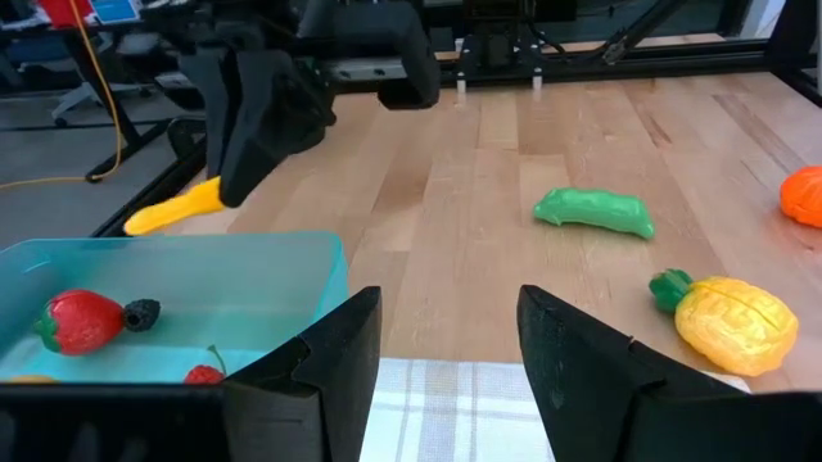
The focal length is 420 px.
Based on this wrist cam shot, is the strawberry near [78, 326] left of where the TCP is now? yes
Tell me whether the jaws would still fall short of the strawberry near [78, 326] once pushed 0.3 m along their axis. no
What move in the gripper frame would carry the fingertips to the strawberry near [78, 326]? left: 0.239 m / down: 0.098 m / forward: 0.144 m
